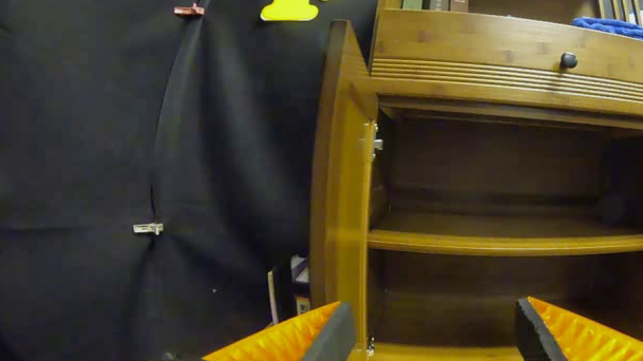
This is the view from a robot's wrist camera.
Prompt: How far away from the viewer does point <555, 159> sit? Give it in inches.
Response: Close to 27.2 inches.

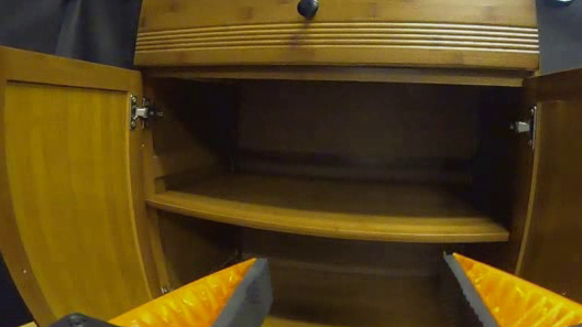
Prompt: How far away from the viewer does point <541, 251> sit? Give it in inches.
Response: Close to 12.4 inches.

